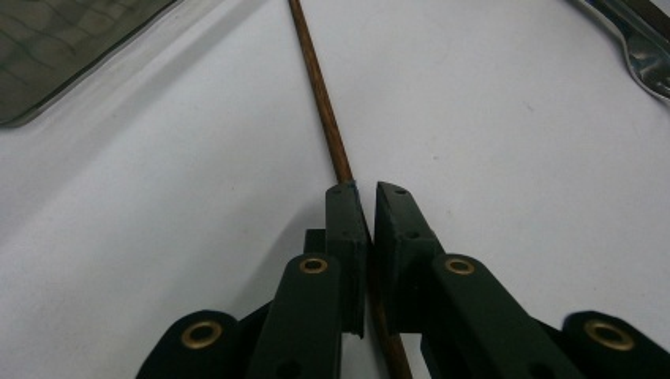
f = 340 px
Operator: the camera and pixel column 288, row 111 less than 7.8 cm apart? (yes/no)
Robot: no
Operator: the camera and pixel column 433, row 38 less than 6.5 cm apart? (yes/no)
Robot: no
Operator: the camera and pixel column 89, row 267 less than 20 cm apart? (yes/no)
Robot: yes
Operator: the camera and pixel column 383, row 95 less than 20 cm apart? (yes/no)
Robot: yes
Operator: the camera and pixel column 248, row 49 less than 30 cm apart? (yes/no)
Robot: yes
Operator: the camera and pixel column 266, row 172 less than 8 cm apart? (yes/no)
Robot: no
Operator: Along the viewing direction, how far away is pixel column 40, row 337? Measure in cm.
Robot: approx. 9.7 cm
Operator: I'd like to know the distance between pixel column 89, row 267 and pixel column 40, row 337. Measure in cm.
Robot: approx. 2.1 cm
